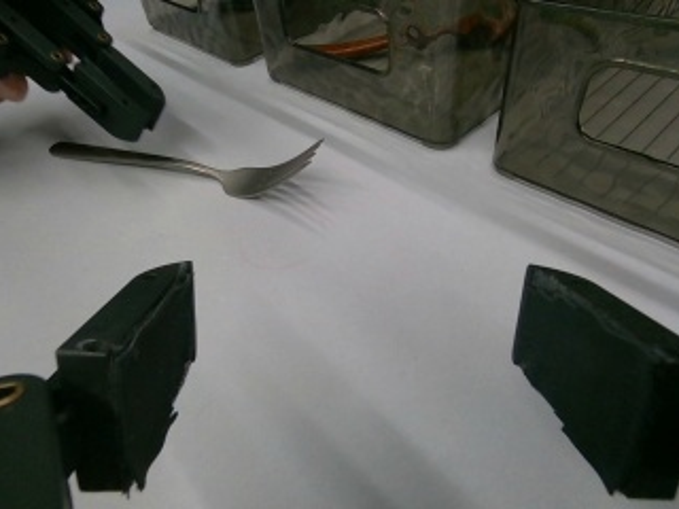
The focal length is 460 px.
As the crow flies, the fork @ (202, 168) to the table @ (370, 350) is 14 cm.
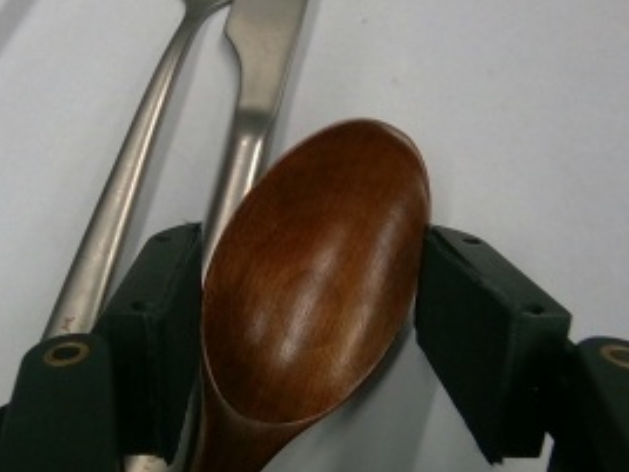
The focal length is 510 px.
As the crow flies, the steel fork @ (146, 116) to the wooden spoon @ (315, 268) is 7 cm.
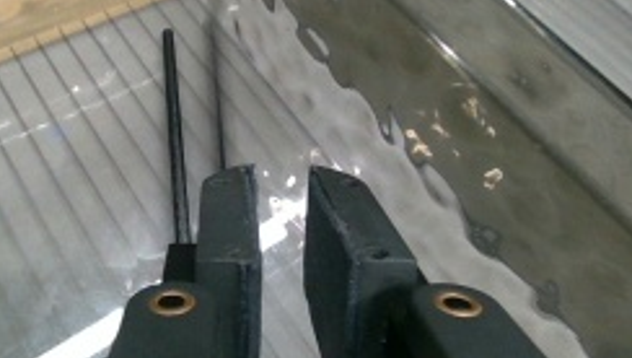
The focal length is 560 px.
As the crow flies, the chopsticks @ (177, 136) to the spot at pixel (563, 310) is 13 cm.
